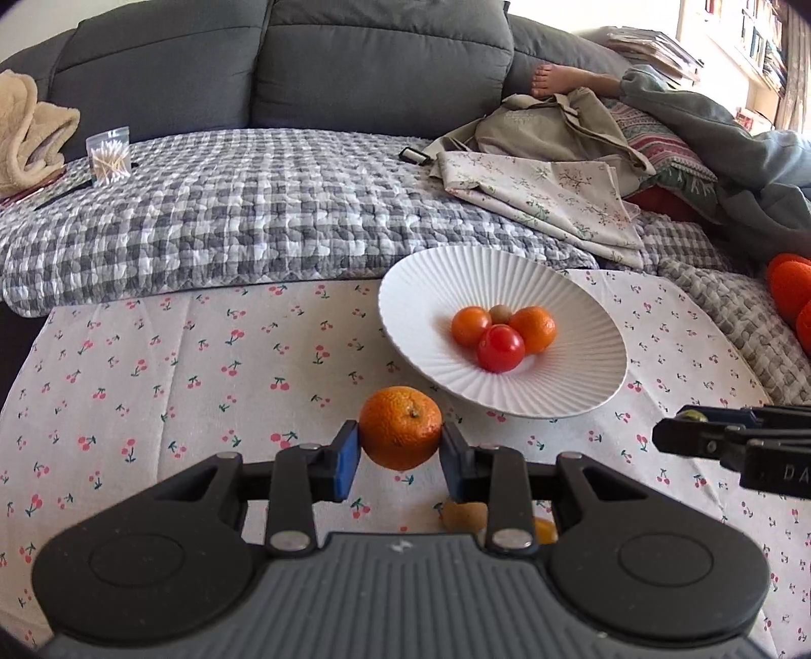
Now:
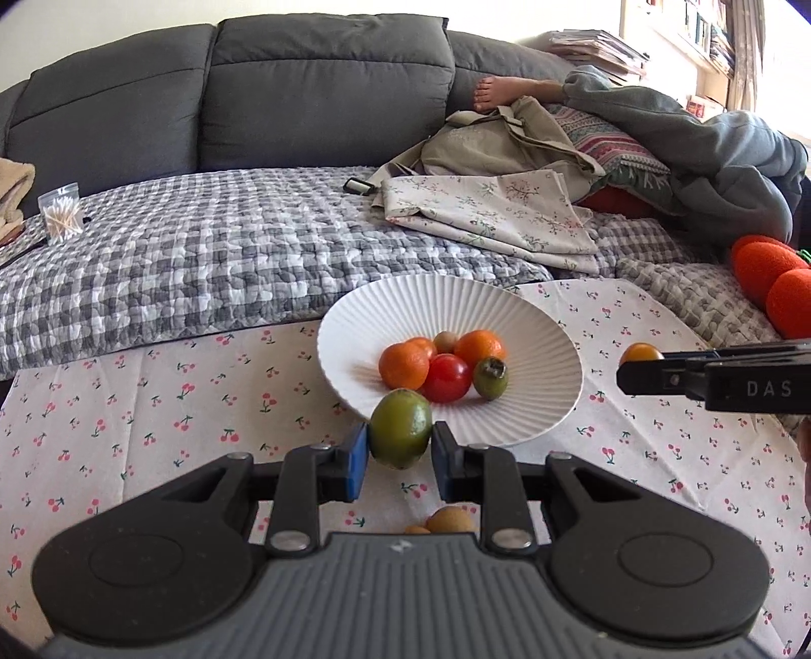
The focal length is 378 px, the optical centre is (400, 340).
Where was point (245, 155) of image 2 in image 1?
[298, 115]
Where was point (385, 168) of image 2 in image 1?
[440, 141]
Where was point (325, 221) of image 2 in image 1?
[383, 185]
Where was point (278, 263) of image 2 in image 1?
[337, 220]
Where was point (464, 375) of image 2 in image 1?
[518, 347]
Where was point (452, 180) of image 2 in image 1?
[507, 160]
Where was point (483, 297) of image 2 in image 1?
[536, 276]
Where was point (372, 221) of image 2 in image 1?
[430, 190]
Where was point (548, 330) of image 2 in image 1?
[596, 315]
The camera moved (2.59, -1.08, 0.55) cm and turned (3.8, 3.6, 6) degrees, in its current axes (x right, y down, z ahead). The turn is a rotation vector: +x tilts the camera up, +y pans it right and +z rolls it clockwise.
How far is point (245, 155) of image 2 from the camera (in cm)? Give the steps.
Same point in image 1: (298, 115)
Lens distortion: too large to triangulate
Depth by eye ≈ 70.1 cm
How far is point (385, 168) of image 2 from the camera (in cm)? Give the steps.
Same point in image 1: (440, 141)
Lens distortion: too large to triangulate
Depth by eye ≈ 70.9 cm
